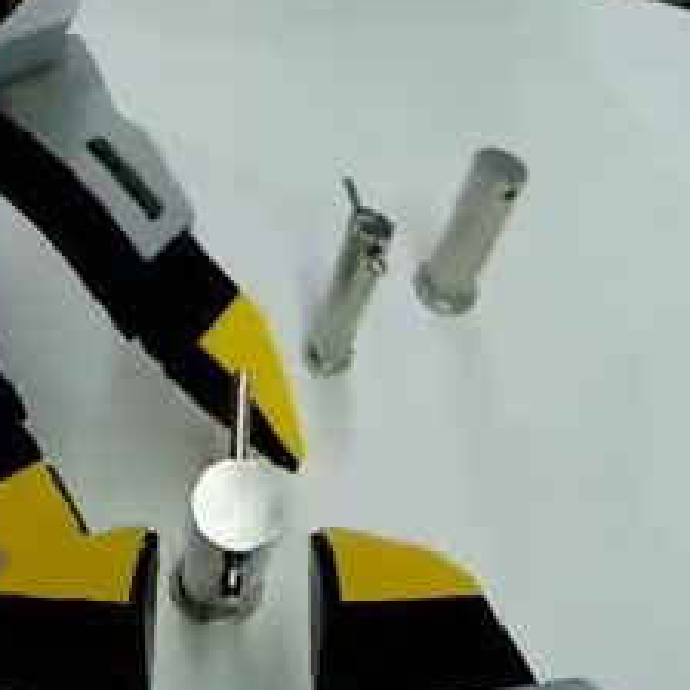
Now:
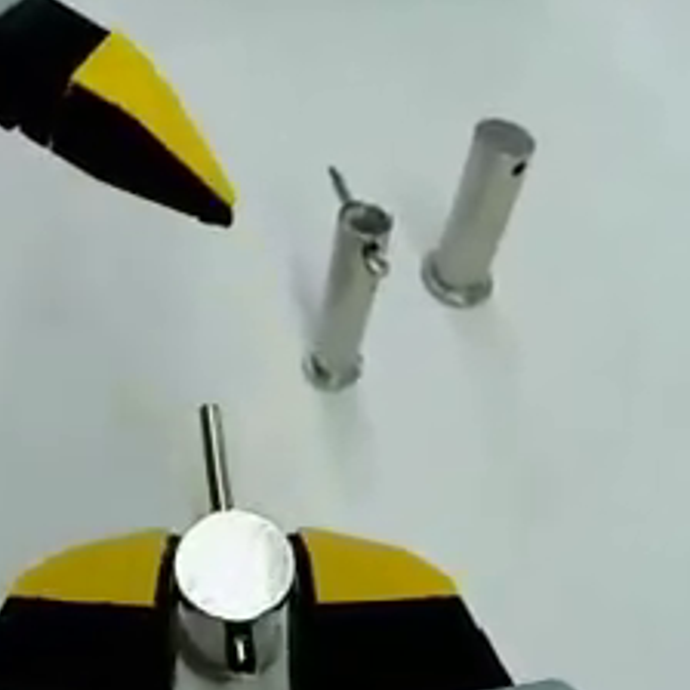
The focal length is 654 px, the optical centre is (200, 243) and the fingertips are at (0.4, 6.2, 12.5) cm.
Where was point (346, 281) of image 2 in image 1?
[349, 278]
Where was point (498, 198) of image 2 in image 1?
[490, 219]
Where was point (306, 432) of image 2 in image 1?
[299, 409]
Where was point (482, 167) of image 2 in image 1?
[478, 190]
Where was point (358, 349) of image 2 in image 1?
[351, 342]
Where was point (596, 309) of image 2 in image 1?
[571, 330]
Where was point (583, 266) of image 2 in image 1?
[564, 289]
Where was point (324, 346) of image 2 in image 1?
[321, 335]
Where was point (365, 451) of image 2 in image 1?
[351, 431]
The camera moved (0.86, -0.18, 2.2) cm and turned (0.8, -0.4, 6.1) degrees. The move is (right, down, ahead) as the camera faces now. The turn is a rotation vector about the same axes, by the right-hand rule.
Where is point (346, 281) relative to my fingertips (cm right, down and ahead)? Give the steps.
Match in image 1: (349, 278)
Lens distortion: too large to triangulate
Estimated depth ≈ 16.4 cm
Right of the camera = (x - centre x) · depth / focal length = (346 - 200) · 16.4 / 654 = 3.7 cm
Down from the camera = (y - centre y) · depth / focal length = (281 - 243) · 16.4 / 654 = 1.0 cm
From the fingertips = (right, down, depth) - fingertips = (3.7, 1.0, 16.4) - (0.4, 6.2, 12.5) = (3.3, -5.2, 3.9) cm
Between the fingers? no
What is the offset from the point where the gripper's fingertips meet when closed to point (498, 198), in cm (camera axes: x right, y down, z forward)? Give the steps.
Match in image 1: (490, 219)
Lens distortion: too large to triangulate
Estimated depth ≈ 18.5 cm
Right of the camera ≈ 9.1 cm
Down from the camera ≈ -1.4 cm
From the fingertips = (right, down, depth) - fingertips = (9.1, -1.4, 18.5) - (0.4, 6.2, 12.5) = (8.7, -7.6, 6.0) cm
Between the fingers? no
